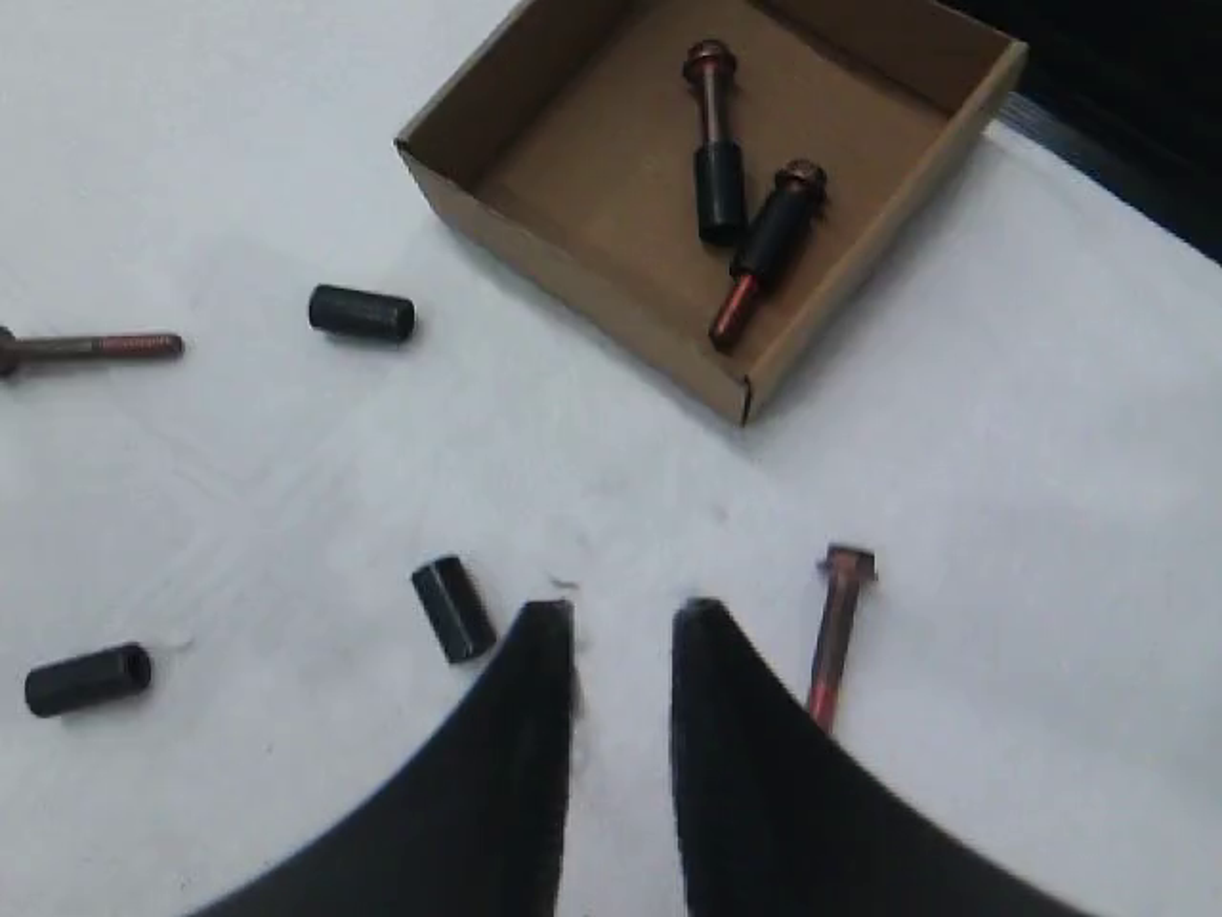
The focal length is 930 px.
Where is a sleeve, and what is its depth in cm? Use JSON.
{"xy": [453, 606], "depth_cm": 29.3}
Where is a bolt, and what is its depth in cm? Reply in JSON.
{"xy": [839, 631], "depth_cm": 29.0}
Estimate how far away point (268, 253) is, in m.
0.344
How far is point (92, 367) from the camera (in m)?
0.337
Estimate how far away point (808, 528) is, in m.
0.306
